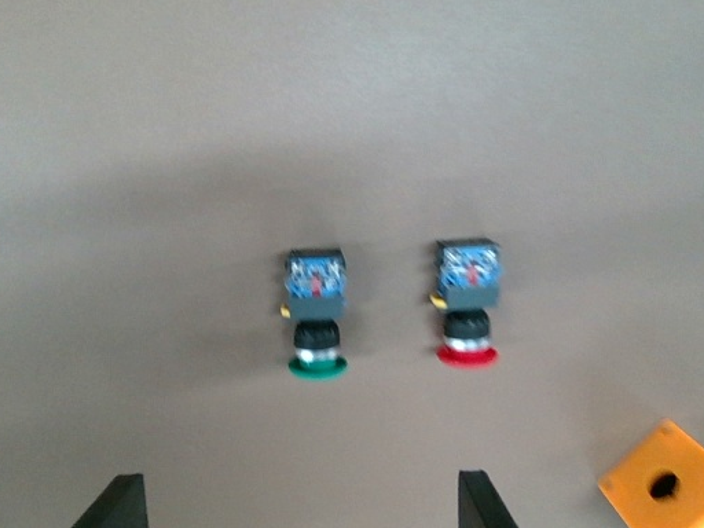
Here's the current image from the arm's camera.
Q: How far back from the lens is the spot at (374, 46) in cm?
A: About 30.5 centimeters.
Q: How far back from the lens is the red cap seen at (468, 358) in cm?
A: About 33.2 centimeters.
Q: How far back from the lens is the spot at (534, 377) in cm?
A: About 36.4 centimeters.
Q: How far back from the lens is the spot at (110, 87) in cm?
A: About 30.2 centimeters.
Q: How far back from the lens is the spot at (635, 99) in cm?
A: About 32.1 centimeters.
Q: How far back from the lens is the spot at (341, 490) in cm?
A: About 37.8 centimeters.
